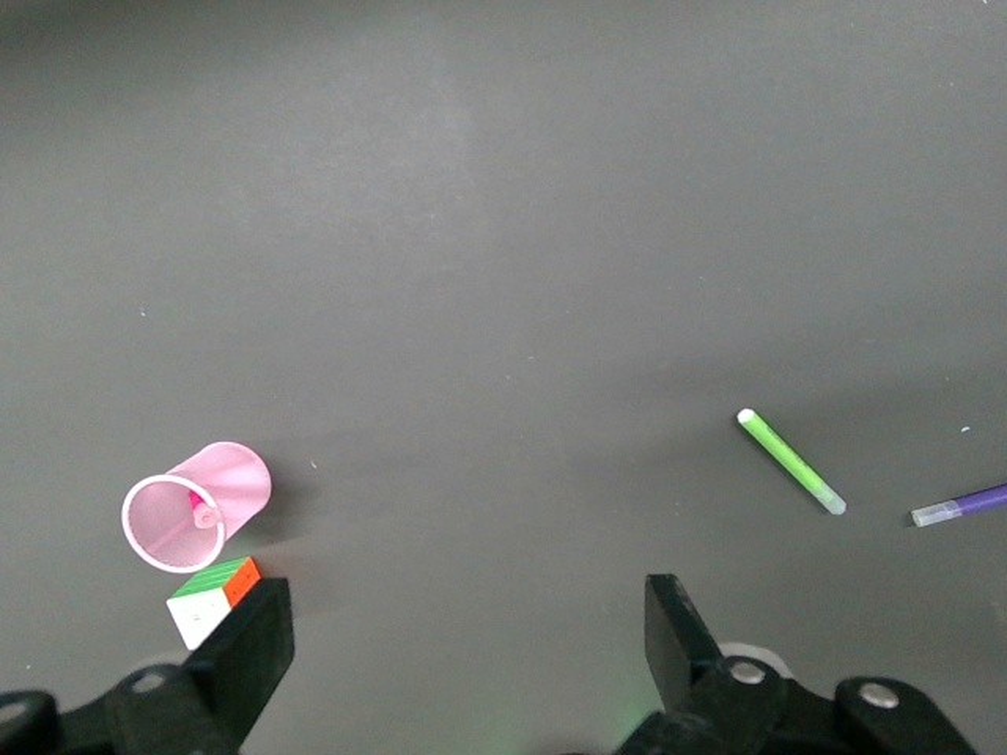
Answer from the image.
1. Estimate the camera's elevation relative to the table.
539 millimetres.
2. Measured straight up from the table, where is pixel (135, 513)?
89 millimetres.
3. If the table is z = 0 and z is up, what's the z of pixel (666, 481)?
0 millimetres.
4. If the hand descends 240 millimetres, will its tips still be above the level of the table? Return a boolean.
True.
